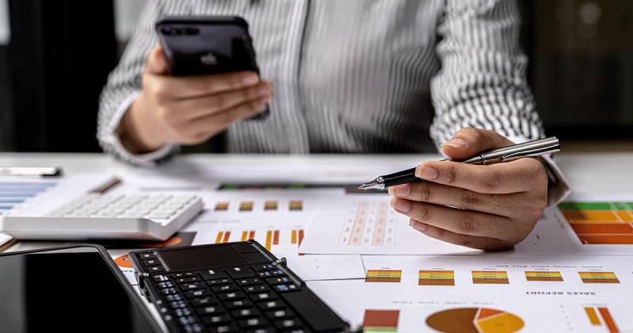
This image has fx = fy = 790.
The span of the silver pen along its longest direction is one hundred twenty-five millimetres.
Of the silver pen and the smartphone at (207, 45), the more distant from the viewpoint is the smartphone.
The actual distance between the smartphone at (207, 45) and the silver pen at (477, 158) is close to two hundred fifty-one millimetres.
